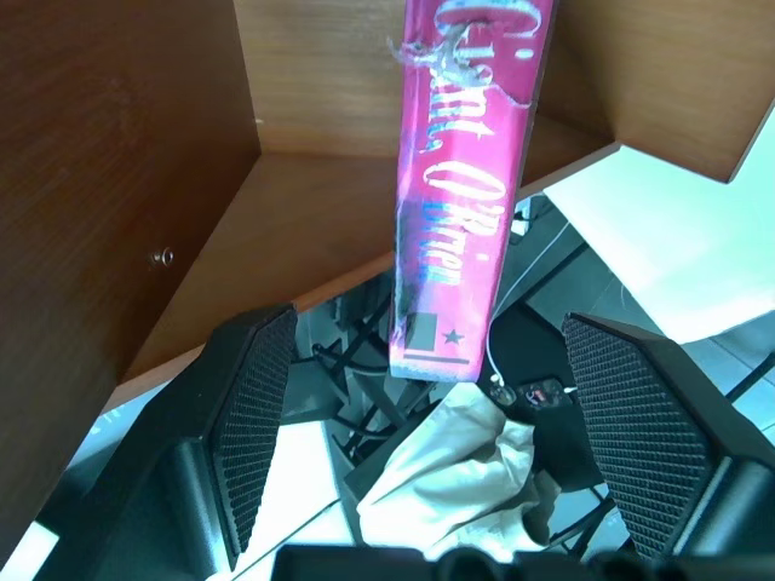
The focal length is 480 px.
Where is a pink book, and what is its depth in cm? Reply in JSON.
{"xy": [472, 53], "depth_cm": 10.1}
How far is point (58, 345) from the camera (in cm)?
13.5
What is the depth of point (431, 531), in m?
1.025
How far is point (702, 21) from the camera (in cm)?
24.2
